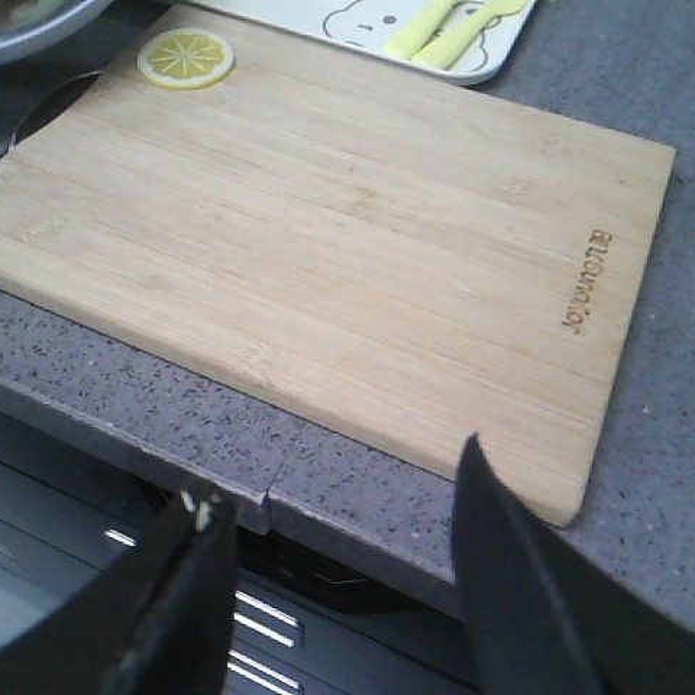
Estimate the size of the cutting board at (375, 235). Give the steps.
Actual size ≈ 31.5 cm
Edge pixels: (72, 107), (623, 340)
Size in the image = √((623 − 72)² + (340 − 107)²) = 598 px
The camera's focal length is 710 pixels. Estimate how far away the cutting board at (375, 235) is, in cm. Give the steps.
Distance = focal length × actual size / size in the image = 710 × 31.5 / 598 = 37.4 cm
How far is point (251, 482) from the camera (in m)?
0.29
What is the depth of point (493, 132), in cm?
40.4
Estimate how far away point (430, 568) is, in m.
0.28
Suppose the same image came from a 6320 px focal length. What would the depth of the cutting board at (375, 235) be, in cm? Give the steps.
Distance = focal length × actual size / size in the image = 6320 × 31.5 / 598 = 332.9 cm
